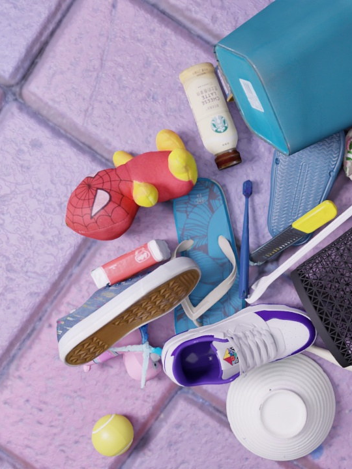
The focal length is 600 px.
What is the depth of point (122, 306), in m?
0.836
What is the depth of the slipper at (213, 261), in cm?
94.3
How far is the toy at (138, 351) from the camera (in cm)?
94.7
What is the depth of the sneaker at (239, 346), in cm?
88.4
